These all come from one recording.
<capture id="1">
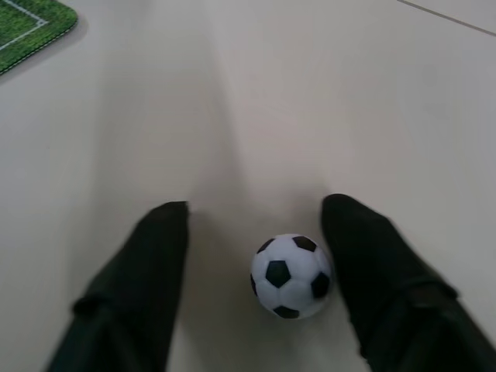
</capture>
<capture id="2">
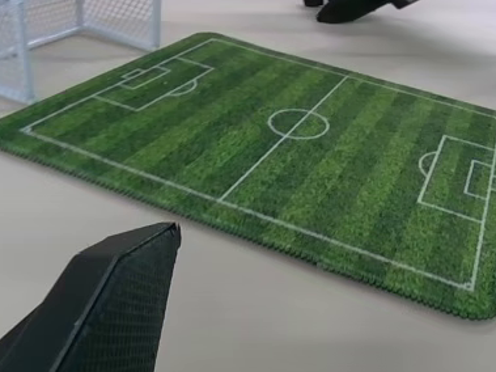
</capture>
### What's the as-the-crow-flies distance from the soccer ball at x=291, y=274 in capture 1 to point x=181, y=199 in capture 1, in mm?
48 millimeters.

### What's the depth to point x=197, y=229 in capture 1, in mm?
102 millimeters.

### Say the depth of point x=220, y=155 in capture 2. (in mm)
246 millimeters.

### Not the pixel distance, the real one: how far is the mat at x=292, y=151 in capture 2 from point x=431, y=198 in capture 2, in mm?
70 millimeters.

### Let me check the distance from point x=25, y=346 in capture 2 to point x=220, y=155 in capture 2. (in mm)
186 millimeters.

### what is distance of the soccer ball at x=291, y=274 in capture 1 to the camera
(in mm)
78 millimeters.

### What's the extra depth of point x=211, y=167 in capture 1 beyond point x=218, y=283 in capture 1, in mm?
23 millimeters.

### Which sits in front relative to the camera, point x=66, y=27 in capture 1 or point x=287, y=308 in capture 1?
Point x=287, y=308 in capture 1.

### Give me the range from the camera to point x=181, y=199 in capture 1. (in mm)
108 millimeters.

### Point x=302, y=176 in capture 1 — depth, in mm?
114 millimeters.

